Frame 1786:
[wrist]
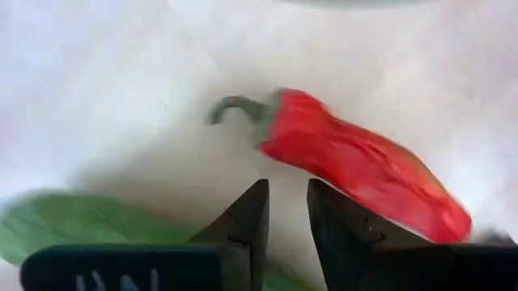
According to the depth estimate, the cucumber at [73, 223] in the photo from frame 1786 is 11.1 cm from the camera.
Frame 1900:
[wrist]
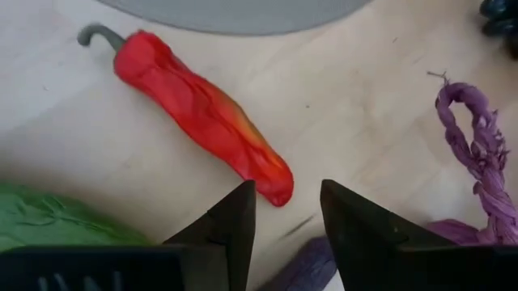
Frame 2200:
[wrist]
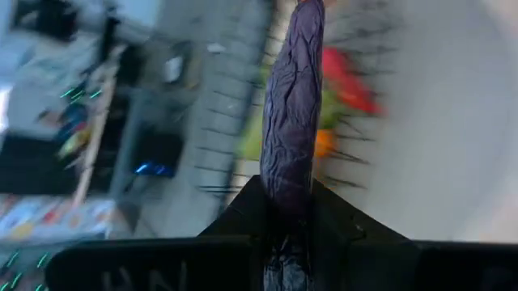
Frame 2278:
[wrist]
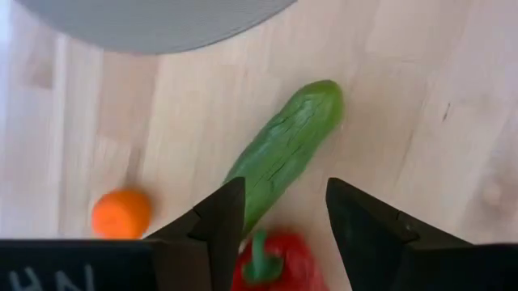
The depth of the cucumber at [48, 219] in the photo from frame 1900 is 11.6 cm.
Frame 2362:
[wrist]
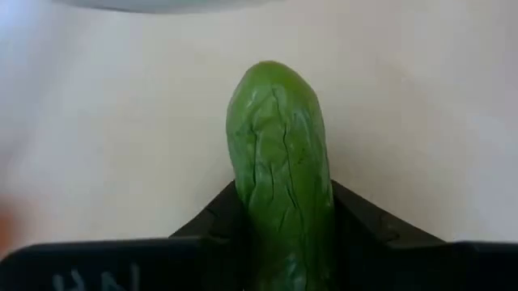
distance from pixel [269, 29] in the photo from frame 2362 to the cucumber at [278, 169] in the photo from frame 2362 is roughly 7.5 cm
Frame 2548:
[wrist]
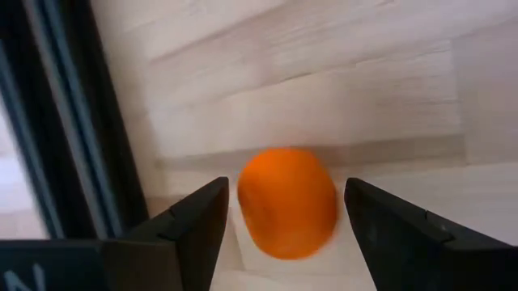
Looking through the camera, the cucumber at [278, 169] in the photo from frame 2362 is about 7.7 cm away.
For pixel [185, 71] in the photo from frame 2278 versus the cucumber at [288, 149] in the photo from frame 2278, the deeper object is pixel [185, 71] in the photo from frame 2278.
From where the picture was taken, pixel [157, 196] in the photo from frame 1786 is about 12.6 cm away.
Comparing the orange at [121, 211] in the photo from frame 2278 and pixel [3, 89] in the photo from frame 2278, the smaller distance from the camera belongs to the orange at [121, 211] in the photo from frame 2278.
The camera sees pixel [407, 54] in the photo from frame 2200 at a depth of 31.2 cm.
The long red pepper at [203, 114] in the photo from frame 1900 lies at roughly 14.2 cm from the camera.
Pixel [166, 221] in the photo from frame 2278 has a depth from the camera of 19.8 cm.
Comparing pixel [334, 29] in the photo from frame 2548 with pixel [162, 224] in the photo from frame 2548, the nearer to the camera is pixel [162, 224] in the photo from frame 2548.
